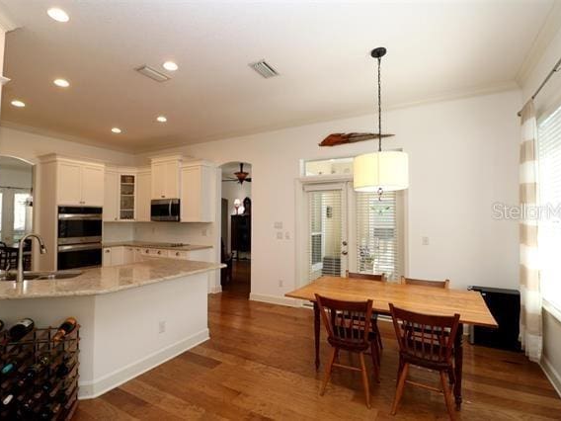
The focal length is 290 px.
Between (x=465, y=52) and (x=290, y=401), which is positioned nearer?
(x=290, y=401)

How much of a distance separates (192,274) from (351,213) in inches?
102

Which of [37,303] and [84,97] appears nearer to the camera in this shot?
[37,303]

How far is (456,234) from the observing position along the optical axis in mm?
3762

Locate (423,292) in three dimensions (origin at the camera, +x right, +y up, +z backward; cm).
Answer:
(134, -77, -276)

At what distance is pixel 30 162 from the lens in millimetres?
4902

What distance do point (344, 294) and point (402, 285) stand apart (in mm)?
786

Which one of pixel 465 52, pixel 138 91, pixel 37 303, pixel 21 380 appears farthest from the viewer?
pixel 138 91

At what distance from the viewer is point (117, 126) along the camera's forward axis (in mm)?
4937

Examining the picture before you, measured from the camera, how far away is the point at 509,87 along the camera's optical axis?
3476 millimetres

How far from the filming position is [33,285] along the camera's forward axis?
2.16 meters

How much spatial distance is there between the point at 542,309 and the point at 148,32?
14.6 feet

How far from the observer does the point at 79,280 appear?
7.74 ft

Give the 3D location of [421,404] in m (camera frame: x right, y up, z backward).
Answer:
(1.10, -1.52, -2.28)

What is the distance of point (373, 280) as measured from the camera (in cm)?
329

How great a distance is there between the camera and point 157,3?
2079mm

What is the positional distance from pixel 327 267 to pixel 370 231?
0.91m

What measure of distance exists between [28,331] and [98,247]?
377 cm

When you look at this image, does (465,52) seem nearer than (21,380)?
No

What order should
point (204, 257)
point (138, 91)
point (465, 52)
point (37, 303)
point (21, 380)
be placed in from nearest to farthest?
point (21, 380) → point (37, 303) → point (465, 52) → point (138, 91) → point (204, 257)

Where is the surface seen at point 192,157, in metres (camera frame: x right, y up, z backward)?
(-1.82, 1.08, -5.80)

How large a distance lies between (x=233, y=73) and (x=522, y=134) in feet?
10.1

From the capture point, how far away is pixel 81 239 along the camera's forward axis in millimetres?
5041
